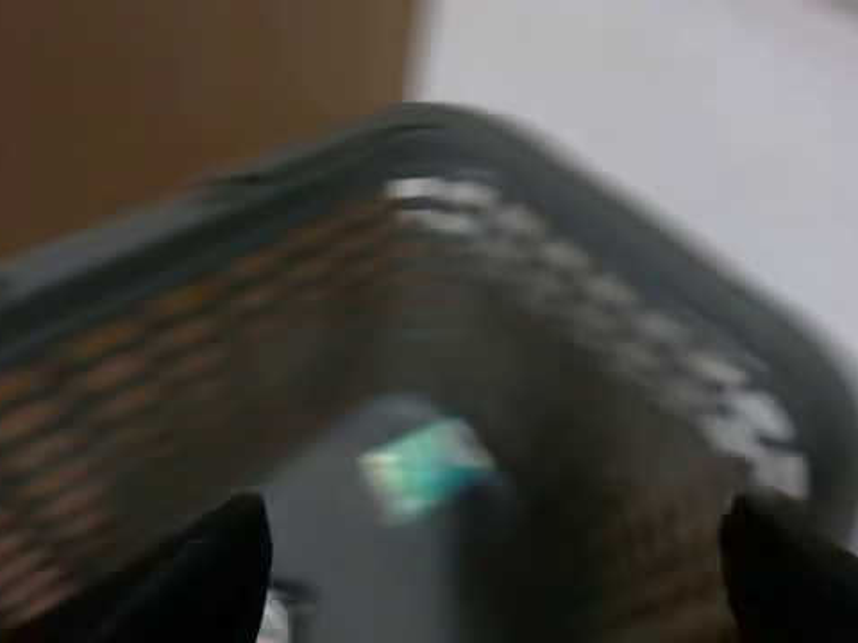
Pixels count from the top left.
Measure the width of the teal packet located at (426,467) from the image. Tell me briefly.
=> I'd say 6.2 cm.
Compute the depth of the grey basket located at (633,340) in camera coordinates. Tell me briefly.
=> Roughly 34.4 cm.
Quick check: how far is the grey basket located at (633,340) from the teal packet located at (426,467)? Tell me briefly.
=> My estimate is 20.1 cm.
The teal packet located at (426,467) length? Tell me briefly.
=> around 9.3 cm
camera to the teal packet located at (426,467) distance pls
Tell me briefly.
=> Maybe 45.3 cm.
